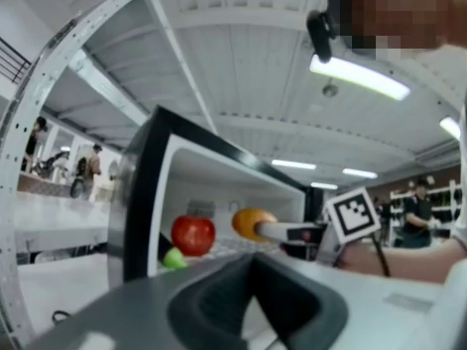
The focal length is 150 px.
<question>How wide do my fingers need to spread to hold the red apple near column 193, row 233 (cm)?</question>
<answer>I'd say 7.2 cm.</answer>
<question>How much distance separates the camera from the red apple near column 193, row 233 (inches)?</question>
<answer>Approximately 8.9 in.</answer>
